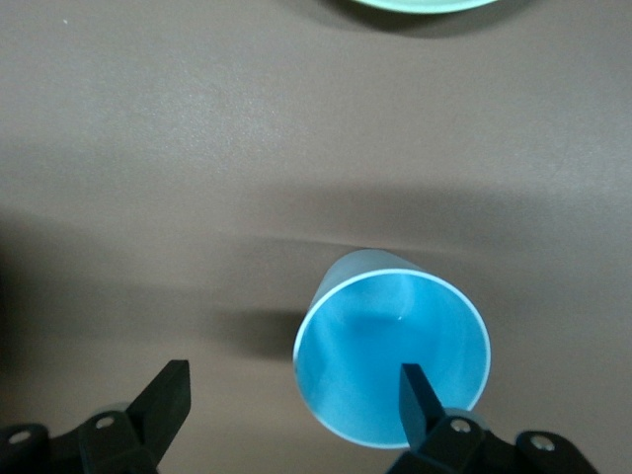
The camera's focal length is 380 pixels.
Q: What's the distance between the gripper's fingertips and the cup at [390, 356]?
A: 6.8 cm.
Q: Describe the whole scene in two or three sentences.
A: A blue cup sits on a plain grey-beige surface, with its open mouth facing the camera. Two black gripper fingers reach in from the bottom edge, one of them overlapping the cup. At the top edge, part of a mint-green object with a curved rim is visible.
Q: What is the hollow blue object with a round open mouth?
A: A cup
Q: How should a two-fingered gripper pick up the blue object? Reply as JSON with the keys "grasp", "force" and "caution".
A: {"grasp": "pinch the wall at the rim, with one finger inside and one outside", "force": "gentle", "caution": "avoid squeezing hard enough to bend the wall or tip it over"}
